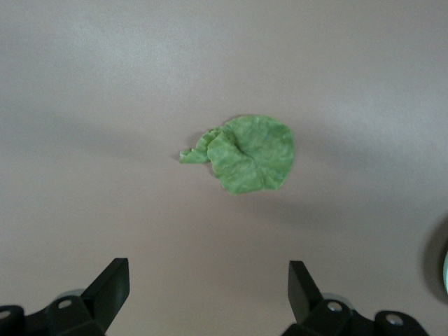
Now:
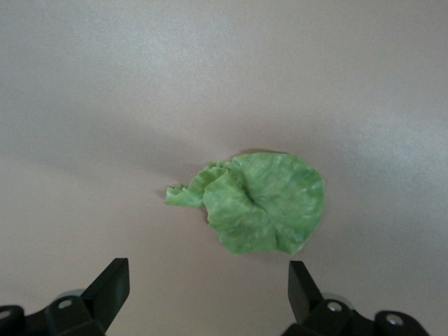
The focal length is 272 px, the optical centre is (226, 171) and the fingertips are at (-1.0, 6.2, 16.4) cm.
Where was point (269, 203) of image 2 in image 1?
[255, 152]
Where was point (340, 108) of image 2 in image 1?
[296, 79]
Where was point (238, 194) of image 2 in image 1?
[231, 147]
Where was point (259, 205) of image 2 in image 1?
[248, 155]
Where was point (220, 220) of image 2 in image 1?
[221, 170]
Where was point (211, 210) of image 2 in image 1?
[214, 162]
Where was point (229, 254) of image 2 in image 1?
[231, 195]
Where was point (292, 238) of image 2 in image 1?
[275, 177]
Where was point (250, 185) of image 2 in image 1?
[240, 141]
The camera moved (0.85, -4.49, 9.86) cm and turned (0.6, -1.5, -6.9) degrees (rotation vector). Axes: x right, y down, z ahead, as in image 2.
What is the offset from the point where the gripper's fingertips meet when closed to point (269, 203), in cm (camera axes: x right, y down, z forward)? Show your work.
Same point in image 1: (255, 152)
Lens distortion: small
Without the rotation = (255, 152) rotated by (-0.6, 1.5, 6.9) degrees = (264, 159)
Disparity in y = 159 - 203 = -44 px
Pixels from centre = 159 - 171 = -12 px
Depth = (focal length × move down - pixels from centre × move ahead) / disparity = (272 × (-4.49) - (-12) × 9.86) / (-44) = (-1221.28 - (-118.32)) / (-44) = -1102.96 / (-44) = 25.1 cm
Right of the camera = (x - centre x) × depth / focal length = (269 - 226) × 25.1 / 272 = 4.0 cm
Down from the camera = (y - centre y) × depth / focal length = (203 - 171) × 25.1 / 272 = 3.0 cm
Offset = (right, down, depth) - fingertips = (4.0, 3.0, 25.1) - (-1.0, 6.2, 16.4) = (5.0, -3.2, 8.7) cm
Between the fingers? no
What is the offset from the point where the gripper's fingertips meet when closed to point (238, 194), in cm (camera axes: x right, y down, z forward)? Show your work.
Same point in image 1: (231, 147)
Lens distortion: small
Without the rotation = (231, 147) rotated by (-0.6, 1.5, 6.9) degrees = (241, 151)
Disparity in y = 151 - 194 = -43 px
Pixels from centre = 151 - 171 = -20 px
Depth = (focal length × move down - pixels from centre × move ahead) / disparity = (272 × (-4.49) - (-20) × 9.86) / (-43) = (-1221.28 - (-197.2)) / (-43) = -1024.08 / (-43) = 23.8 cm
Right of the camera = (x - centre x) × depth / focal length = (238 - 226) × 23.8 / 272 = 1.1 cm
Down from the camera = (y - centre y) × depth / focal length = (194 - 171) × 23.8 / 272 = 2.0 cm
Offset = (right, down, depth) - fingertips = (1.1, 2.0, 23.8) - (-1.0, 6.2, 16.4) = (2.1, -4.2, 7.4) cm
Between the fingers? no
